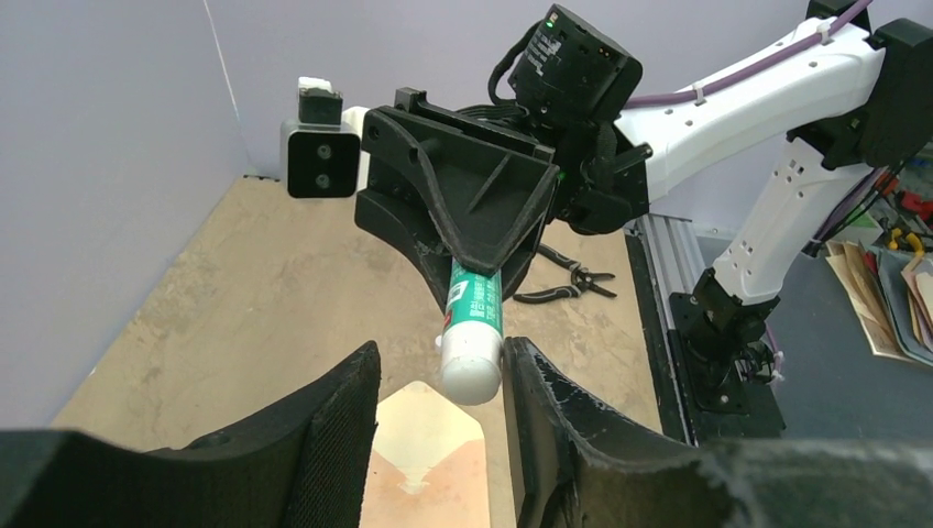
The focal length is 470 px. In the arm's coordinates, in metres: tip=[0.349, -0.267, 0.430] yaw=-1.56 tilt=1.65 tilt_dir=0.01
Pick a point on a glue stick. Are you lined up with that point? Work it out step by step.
Glue stick: at (473, 318)
Going straight down, the gripper lands at: (448, 345)
Error right in the picture ≈ 0.007 m
Error up in the picture ≈ 0.005 m
Picture right, in the arm's axes = (cos(yaw), sin(yaw)) = (cos(-1.56), sin(-1.56)) = (0.011, -1.000)
Picture up, in the arm's axes = (-sin(yaw), cos(yaw)) = (1.000, 0.011)
Move = error right × picture right + error up × picture up = 0.007 × (0.011, -1.000) + 0.005 × (1.000, 0.011) = (0.005, -0.007) m
Target = tip + move = (0.349, -0.267) + (0.005, -0.007) = (0.354, -0.274) m
Distance to move = √(0.005² + (-0.007)²) = 0.009 m
Lined up (within 0.02 m)? 0.009 < 0.02, so yes
